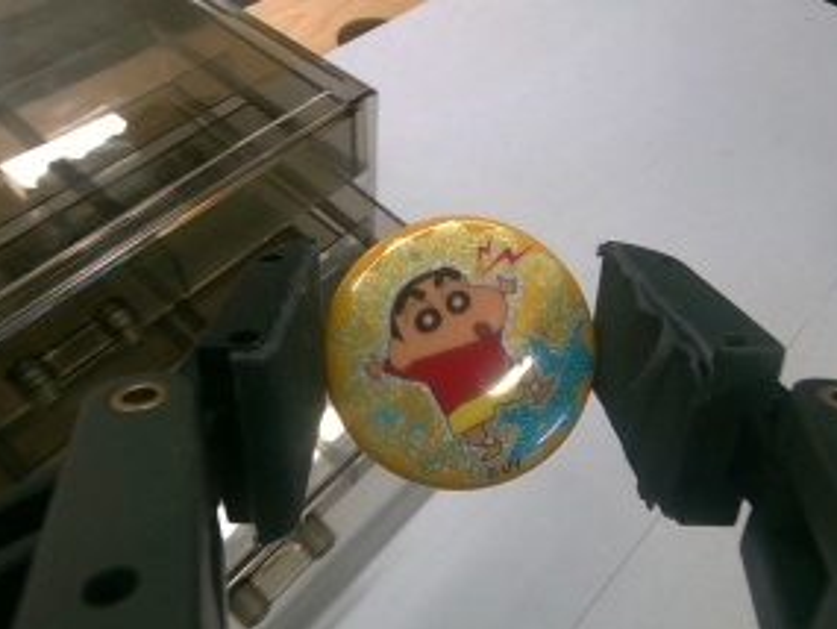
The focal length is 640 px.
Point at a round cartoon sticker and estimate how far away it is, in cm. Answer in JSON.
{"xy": [456, 327], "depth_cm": 9.2}
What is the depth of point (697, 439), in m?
0.07
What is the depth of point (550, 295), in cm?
9.3
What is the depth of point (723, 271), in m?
0.31
